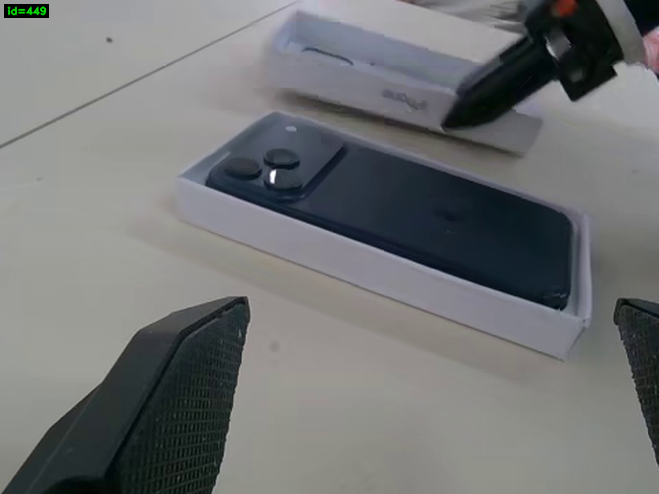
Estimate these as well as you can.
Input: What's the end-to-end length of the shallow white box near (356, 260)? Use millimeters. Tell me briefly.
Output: Probably 169 millimeters.
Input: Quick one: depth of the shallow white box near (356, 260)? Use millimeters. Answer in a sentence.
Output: Its depth is about 208 millimeters.
